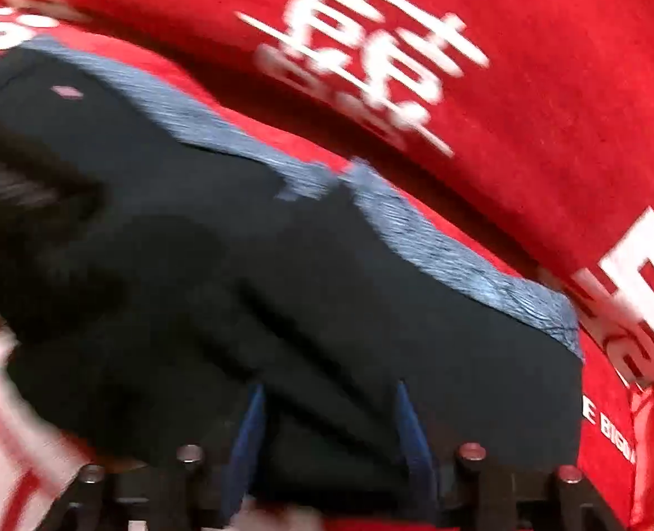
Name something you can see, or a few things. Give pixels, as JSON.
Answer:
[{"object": "pants", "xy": [337, 322]}]

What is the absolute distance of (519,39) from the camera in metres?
0.166

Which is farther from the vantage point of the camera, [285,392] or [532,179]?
[532,179]

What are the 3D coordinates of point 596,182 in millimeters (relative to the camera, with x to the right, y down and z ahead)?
(201, -69, 195)

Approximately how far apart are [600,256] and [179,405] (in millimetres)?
307

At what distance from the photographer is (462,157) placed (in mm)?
215

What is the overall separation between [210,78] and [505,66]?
0.212 metres

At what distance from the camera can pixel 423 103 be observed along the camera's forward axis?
0.670 feet

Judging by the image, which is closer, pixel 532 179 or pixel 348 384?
pixel 348 384

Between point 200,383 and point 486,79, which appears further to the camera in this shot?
point 486,79

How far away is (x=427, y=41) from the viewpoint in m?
0.185

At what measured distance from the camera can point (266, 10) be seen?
0.188 meters

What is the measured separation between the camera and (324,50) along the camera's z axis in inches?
7.79

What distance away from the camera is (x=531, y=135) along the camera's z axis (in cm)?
19.6

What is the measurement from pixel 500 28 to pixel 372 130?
0.121 m

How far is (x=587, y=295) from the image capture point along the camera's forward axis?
0.247m

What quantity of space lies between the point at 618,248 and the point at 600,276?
0.101ft

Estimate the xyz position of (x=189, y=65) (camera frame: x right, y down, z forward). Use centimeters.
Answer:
(-10.6, -15.9, 22.0)
